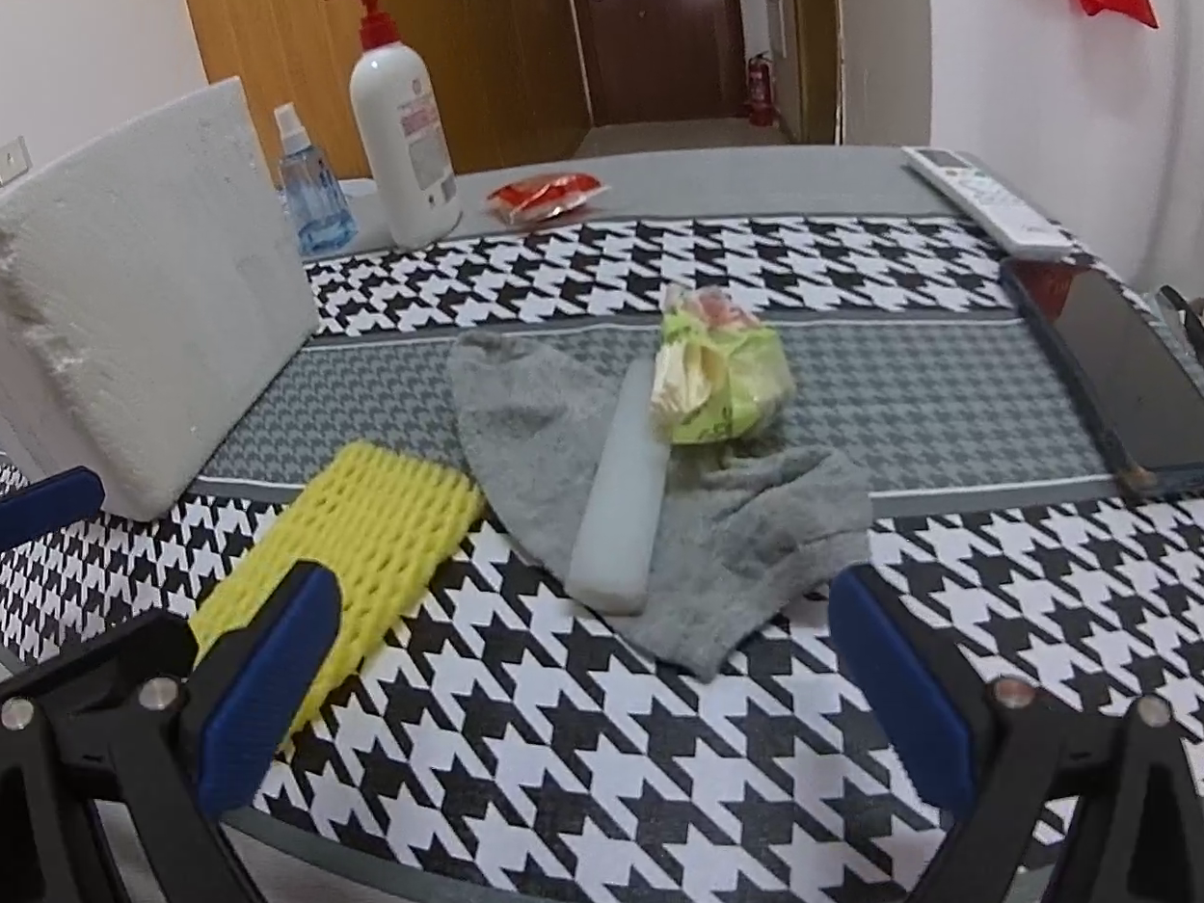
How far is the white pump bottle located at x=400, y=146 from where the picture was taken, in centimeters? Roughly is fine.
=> 35 cm
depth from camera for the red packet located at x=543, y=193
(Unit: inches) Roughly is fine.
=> 15 in
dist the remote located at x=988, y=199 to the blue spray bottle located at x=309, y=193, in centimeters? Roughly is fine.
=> 50 cm
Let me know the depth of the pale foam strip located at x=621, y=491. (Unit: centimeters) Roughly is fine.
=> 18 cm
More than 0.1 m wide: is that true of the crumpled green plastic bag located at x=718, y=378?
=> no
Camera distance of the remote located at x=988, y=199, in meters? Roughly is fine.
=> 0.30 m
